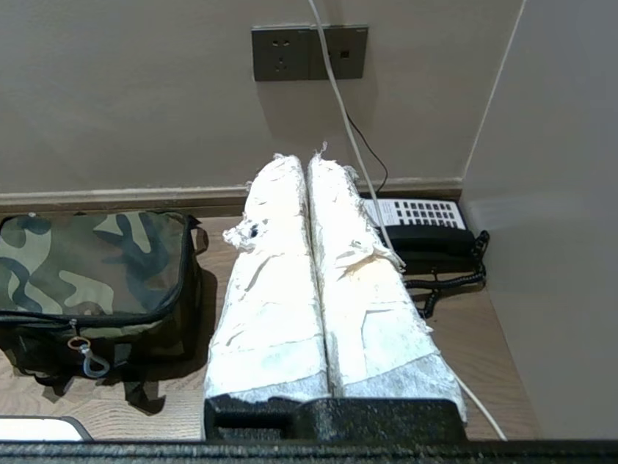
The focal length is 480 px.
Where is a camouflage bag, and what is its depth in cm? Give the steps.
Location: (81, 269)
Endpoints: (67, 379), (105, 214)
Size in pixels = sqrt((105 - 67)**2 + (379 - 214)**2) = 169 px
True size ~ 27.2 cm
Depth = focal length * true size / size in pixels = 480 * 27.2 / 169 = 77.3 cm
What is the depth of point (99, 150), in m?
0.89
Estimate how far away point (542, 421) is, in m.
0.69
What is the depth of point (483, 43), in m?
0.74
